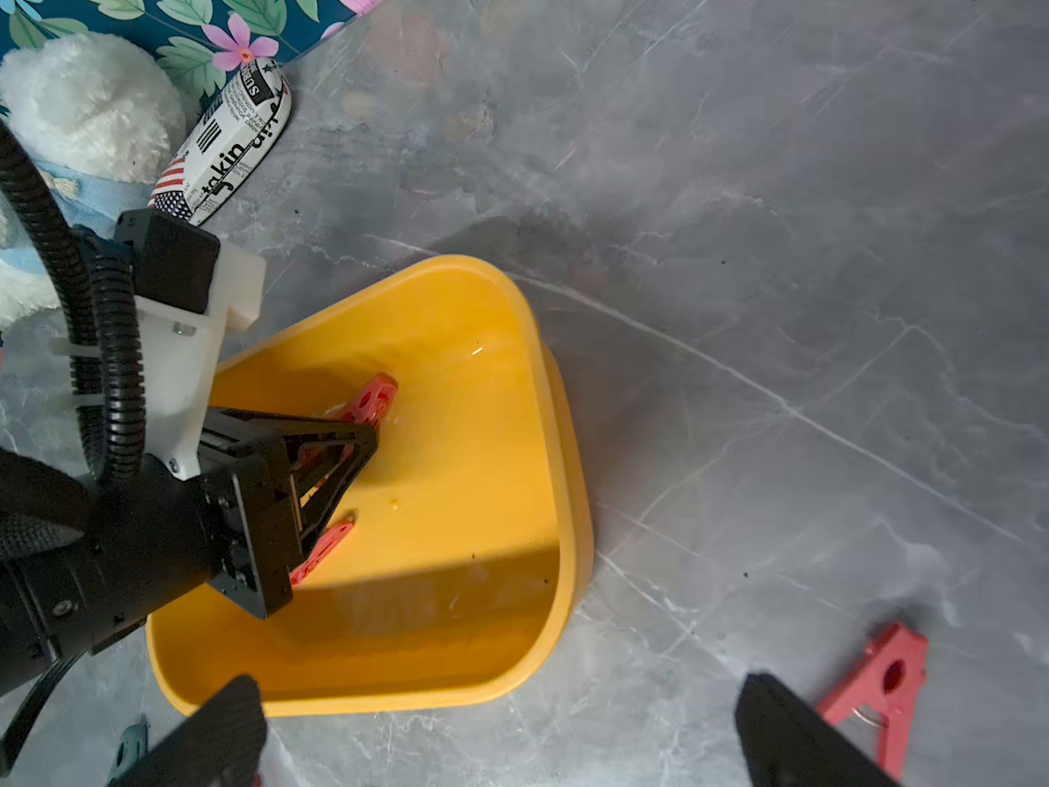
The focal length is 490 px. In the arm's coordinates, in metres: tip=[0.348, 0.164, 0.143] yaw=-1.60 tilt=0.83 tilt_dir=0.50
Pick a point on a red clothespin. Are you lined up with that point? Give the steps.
Red clothespin: pixel (375, 397)
Spot straight below the gripper: (638, 617)
Error right in the picture: about -0.131 m
Error up in the picture: about 0.102 m
Picture right, in the arm's axes = (cos(yaw), sin(yaw)) = (cos(-1.60), sin(-1.60)) = (-0.029, -1.000)
Picture up, in the arm's axes = (-sin(yaw), cos(yaw)) = (1.000, -0.029)
Move = error right * picture right + error up * picture up = -0.131 * (-0.029, -1.000) + 0.102 * (1.000, -0.029) = (0.106, 0.128) m
Target = tip + move = (0.348, 0.164) + (0.106, 0.128) = (0.454, 0.292) m
Distance to move = sqrt(0.106^2 + 0.128^2) = 0.166 m
Lined up (within 0.02 m)? 0.166 >= 0.02, so no
